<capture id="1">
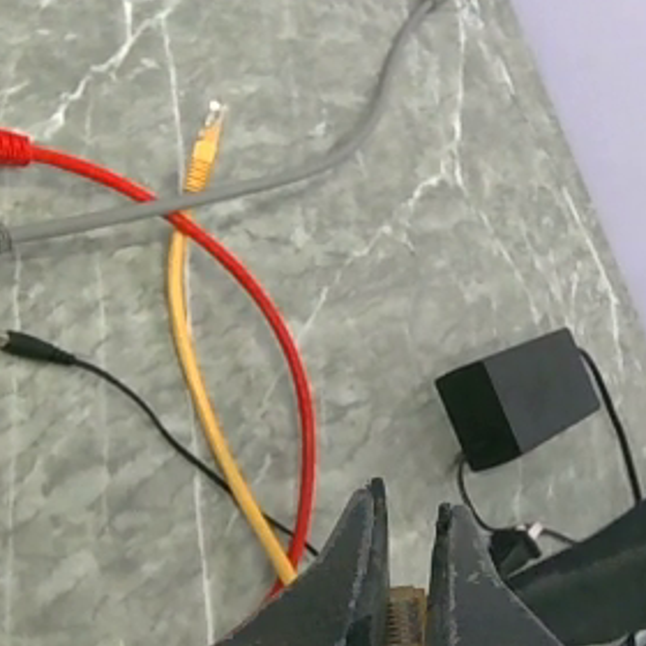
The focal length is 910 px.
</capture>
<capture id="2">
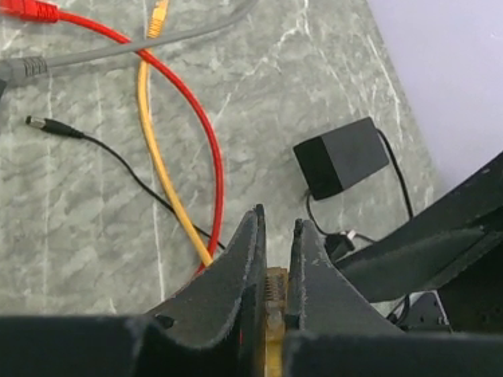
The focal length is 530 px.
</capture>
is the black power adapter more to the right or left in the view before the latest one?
right

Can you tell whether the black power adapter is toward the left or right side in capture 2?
right

